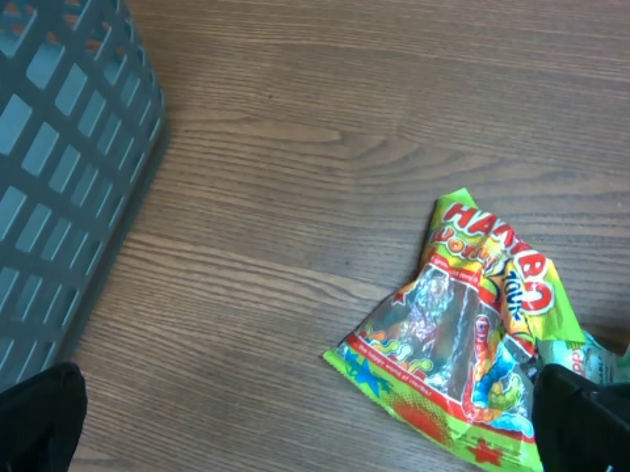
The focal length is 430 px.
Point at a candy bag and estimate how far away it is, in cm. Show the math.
Location: (437, 354)
Opposite edges: (418, 429), (546, 258)
Size in the image = sqrt((546 - 418)^2 + (429 - 258)^2) = 214 px
Actual size: about 13.5 cm
Distance = focal length * actual size / size in the image = 430 * 13.5 / 214 = 27.1 cm
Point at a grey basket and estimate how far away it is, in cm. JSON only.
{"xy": [22, 105], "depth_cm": 19.7}
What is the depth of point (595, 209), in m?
0.32
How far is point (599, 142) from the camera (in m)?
0.34
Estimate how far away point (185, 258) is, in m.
0.34
